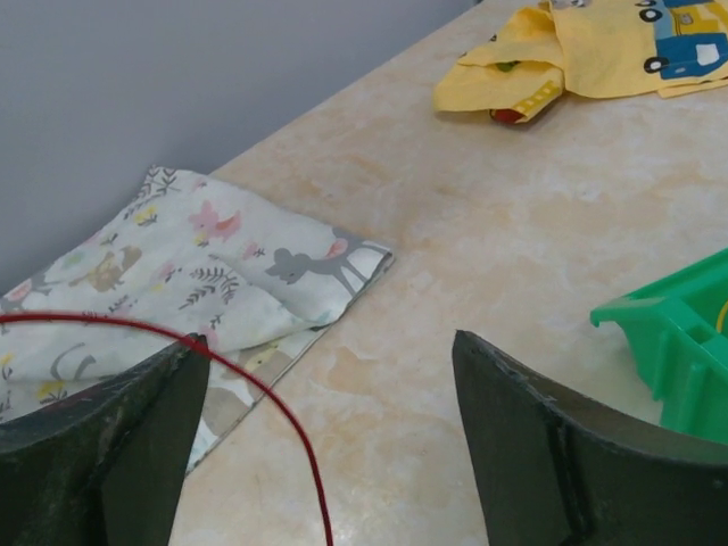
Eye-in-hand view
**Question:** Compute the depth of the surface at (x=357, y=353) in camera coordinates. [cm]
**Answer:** 30.8

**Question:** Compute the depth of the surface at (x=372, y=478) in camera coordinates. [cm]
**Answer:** 25.1

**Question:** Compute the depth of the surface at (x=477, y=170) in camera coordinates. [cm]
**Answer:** 39.7

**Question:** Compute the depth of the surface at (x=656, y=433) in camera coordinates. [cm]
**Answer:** 8.0

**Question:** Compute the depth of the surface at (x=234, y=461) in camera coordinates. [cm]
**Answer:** 28.1

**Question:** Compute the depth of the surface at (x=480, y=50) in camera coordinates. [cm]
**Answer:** 46.9

